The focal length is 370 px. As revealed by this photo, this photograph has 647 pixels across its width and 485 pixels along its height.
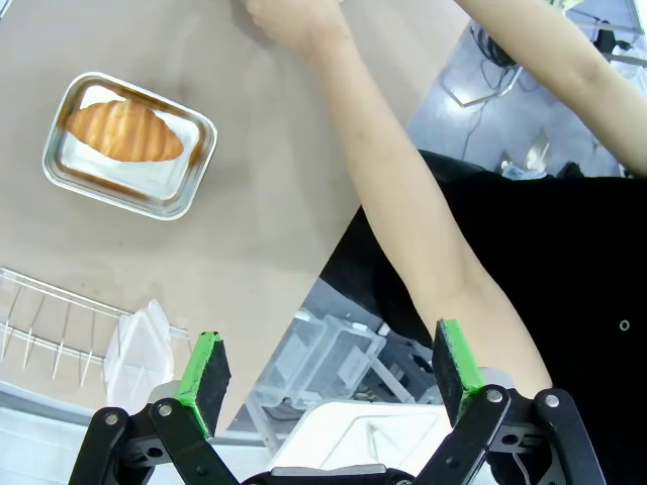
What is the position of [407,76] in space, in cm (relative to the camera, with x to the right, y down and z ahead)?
(13.5, -27.9, 53.4)

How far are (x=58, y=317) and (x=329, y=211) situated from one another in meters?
0.433

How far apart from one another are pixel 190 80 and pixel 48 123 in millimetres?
184

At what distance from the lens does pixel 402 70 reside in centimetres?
52.5

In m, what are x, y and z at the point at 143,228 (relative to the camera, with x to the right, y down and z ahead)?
(-0.232, -0.028, 0.436)

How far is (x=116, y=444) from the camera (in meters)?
0.075

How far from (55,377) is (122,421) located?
52.2cm

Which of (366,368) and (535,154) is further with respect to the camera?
(535,154)

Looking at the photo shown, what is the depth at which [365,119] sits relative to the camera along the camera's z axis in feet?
1.007

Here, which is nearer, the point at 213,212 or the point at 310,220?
the point at 213,212

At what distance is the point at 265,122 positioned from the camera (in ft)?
1.517

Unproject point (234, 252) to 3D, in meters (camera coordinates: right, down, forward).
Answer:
(-0.127, 0.002, 0.512)

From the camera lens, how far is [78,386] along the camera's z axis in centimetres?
45.8

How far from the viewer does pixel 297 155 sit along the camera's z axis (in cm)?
50.3

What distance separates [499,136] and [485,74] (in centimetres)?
41.0

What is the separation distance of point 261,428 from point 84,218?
83.6 centimetres

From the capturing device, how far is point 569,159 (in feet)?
8.257

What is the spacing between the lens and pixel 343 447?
0.852 m

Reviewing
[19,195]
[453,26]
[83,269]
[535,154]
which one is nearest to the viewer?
[19,195]

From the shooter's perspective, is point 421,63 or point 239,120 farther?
point 421,63

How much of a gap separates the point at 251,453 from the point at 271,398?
416mm

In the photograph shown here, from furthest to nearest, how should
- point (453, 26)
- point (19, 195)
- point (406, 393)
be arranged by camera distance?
point (406, 393), point (453, 26), point (19, 195)

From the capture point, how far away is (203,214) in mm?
470
